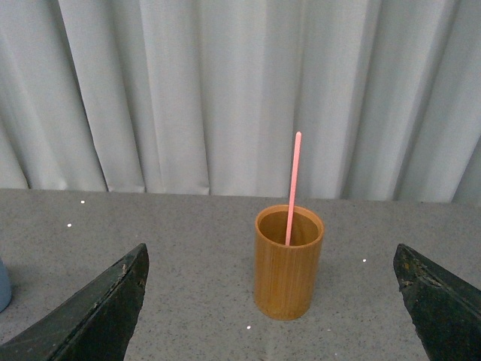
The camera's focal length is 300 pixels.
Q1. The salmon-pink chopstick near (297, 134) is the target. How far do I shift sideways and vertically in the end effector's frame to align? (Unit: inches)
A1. right: 2.5, down: 2.6

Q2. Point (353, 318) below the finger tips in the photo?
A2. yes

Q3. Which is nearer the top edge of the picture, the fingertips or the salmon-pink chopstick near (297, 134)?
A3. the salmon-pink chopstick near (297, 134)

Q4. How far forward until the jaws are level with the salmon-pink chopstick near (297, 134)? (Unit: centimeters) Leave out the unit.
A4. 28.4

